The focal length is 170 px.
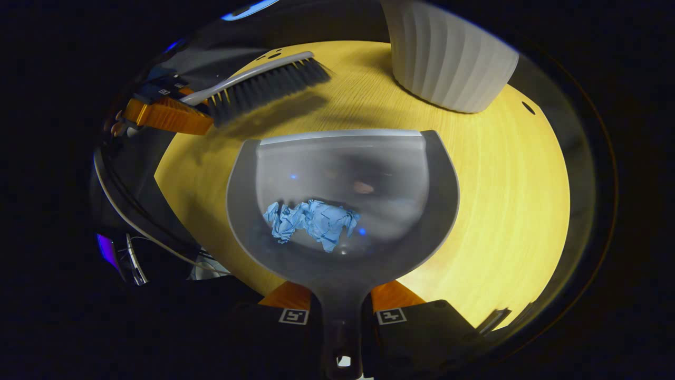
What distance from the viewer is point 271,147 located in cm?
16.1

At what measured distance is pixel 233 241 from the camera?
172 mm

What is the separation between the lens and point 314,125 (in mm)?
198

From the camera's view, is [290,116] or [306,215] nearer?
[306,215]

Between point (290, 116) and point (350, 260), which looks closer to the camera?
point (350, 260)

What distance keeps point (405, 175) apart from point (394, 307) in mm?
122

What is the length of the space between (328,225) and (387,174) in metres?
0.072

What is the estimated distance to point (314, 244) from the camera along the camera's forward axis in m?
0.142

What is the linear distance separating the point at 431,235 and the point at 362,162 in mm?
94

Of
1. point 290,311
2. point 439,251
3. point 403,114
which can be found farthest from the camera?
point 403,114

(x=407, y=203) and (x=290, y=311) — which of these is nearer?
(x=290, y=311)

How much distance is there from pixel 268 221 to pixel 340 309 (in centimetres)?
11.1

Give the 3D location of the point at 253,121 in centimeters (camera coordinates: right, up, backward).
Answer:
(-13.9, 13.4, -22.6)

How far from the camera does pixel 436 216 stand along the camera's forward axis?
0.120 metres

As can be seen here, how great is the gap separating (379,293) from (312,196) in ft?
0.352

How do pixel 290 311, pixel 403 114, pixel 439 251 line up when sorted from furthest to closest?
1. pixel 403 114
2. pixel 439 251
3. pixel 290 311

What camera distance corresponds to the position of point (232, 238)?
17.4cm

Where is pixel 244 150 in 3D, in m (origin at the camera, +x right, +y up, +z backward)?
(-0.097, 0.051, -0.148)

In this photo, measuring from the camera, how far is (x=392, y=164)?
147 mm

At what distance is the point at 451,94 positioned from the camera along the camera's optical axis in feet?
0.447

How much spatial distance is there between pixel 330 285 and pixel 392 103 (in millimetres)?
240

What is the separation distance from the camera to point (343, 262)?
0.425ft

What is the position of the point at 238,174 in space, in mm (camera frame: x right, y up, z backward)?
(-96, 21, -140)
